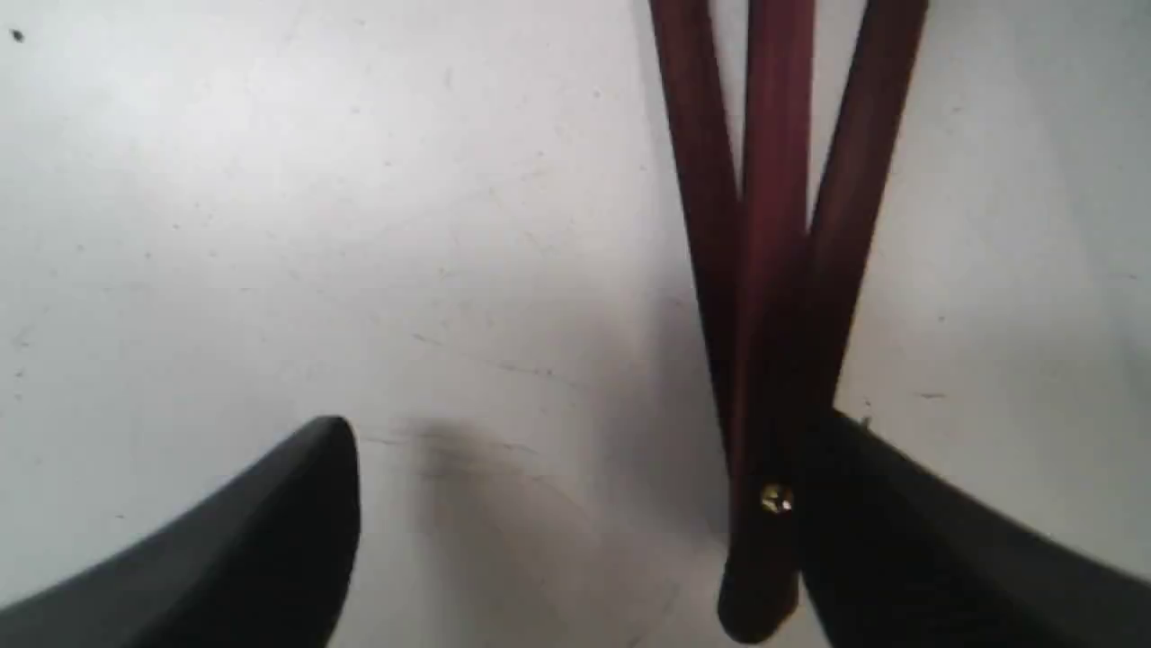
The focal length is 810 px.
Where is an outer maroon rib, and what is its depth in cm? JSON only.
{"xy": [689, 70], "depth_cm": 14.9}
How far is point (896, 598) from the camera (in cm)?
9.0
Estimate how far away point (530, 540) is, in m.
0.156
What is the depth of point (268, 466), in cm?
9.8
